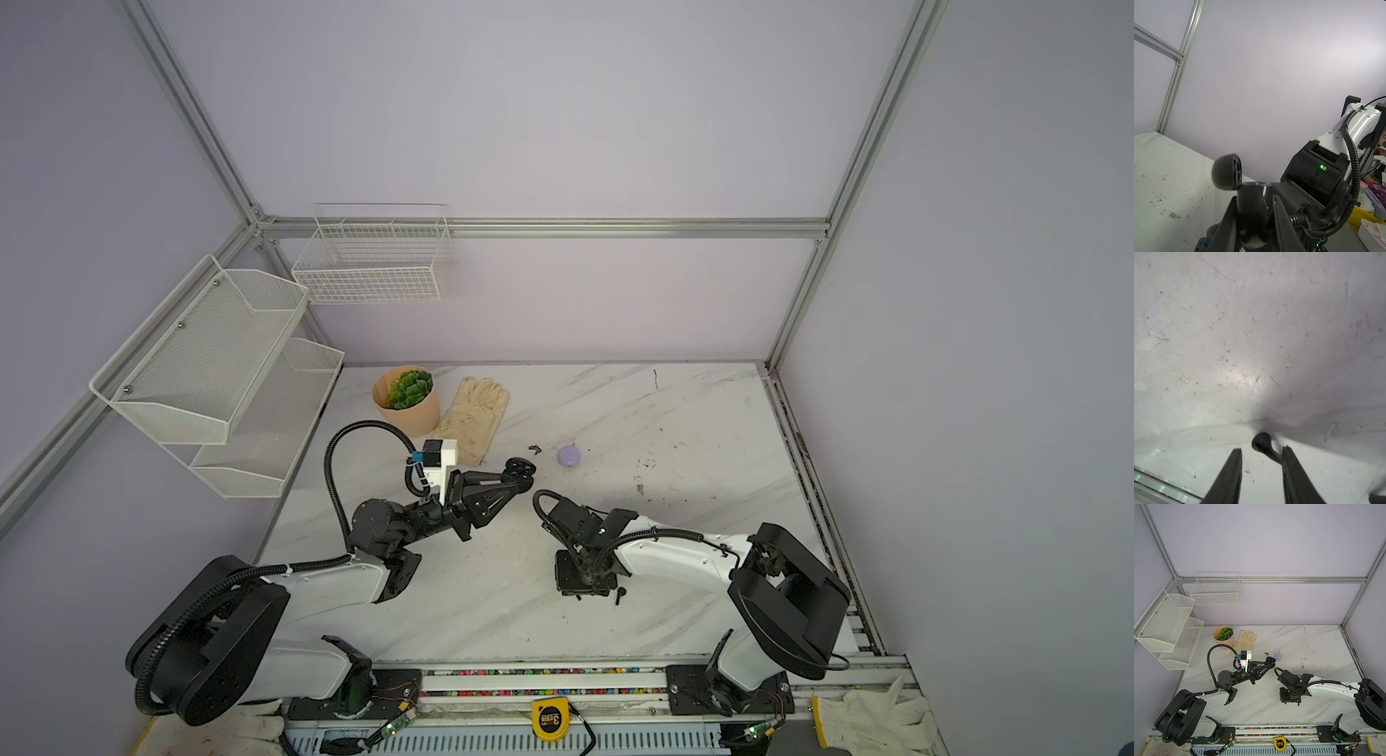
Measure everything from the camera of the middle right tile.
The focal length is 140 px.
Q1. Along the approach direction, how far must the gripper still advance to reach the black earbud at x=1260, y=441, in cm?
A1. 1.1 cm

